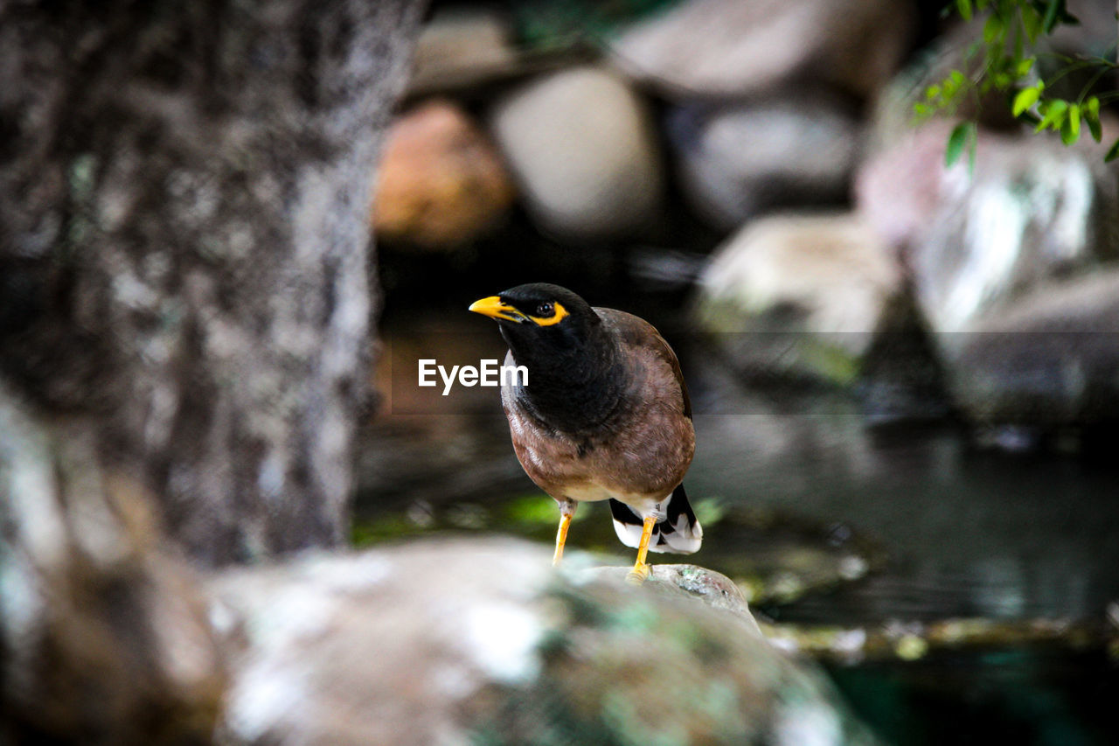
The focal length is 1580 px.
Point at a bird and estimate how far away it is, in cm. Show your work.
Position in the image: (599, 414)
Edge pixels: (527, 284), (672, 551)
Apparent size = sqrt((672 - 527)^2 + (551 - 284)^2) = 304 px
True size ≈ 19.2 cm
Distance = focal length * true size / apparent size = 1580 * 19.2 / 304 = 99.8 cm
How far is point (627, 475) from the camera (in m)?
1.009
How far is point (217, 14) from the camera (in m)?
0.889
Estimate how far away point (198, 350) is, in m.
0.912
